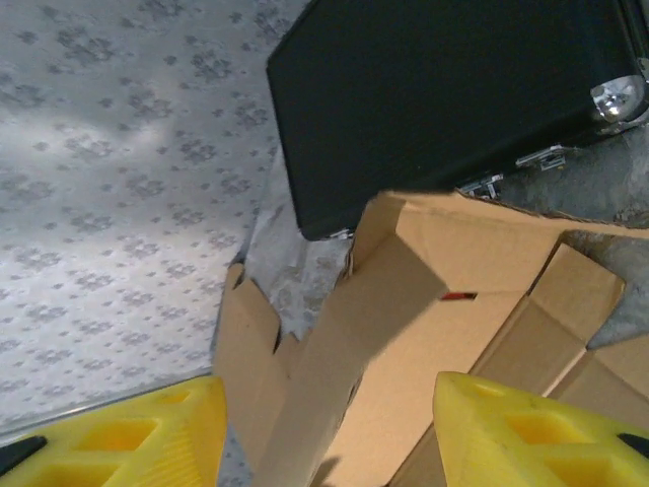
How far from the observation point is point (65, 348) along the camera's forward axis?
0.667m

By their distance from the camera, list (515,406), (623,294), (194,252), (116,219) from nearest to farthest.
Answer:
(515,406) → (623,294) → (116,219) → (194,252)

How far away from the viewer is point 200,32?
17.12 inches

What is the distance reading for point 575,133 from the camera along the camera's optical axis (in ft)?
0.640

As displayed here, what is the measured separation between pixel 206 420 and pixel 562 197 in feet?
0.849

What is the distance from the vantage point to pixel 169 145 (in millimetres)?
509

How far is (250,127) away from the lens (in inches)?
21.62

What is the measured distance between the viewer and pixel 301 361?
0.226 m

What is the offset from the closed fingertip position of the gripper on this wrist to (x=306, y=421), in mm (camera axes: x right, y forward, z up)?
(-12, 123, -62)

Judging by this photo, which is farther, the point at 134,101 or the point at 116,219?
the point at 116,219

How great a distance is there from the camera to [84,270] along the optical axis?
0.577 meters

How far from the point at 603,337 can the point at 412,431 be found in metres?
0.172

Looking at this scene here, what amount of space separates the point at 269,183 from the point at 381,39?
0.333 m

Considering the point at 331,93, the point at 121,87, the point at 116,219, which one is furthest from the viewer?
the point at 116,219

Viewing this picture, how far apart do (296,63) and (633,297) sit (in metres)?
0.325

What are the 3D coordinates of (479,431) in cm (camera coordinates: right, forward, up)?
(2.6, 6.7, -3.2)

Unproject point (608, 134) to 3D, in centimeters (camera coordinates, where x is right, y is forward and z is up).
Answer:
(14.8, 20.5, 5.7)

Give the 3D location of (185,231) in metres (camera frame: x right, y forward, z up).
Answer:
(-0.221, 0.620, 0.019)

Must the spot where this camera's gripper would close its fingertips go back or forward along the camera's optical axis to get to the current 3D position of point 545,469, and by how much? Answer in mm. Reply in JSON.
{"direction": "back", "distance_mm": 38}

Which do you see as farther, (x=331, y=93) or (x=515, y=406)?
(x=331, y=93)

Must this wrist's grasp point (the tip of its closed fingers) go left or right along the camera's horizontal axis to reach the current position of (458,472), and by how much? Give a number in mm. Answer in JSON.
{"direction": "right", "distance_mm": 25}

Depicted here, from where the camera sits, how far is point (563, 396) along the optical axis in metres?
0.265

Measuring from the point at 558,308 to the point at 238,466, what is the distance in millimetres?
787

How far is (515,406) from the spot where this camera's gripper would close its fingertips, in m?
0.040

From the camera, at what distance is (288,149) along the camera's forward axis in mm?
402

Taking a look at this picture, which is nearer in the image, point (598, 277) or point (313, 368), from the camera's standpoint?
point (313, 368)
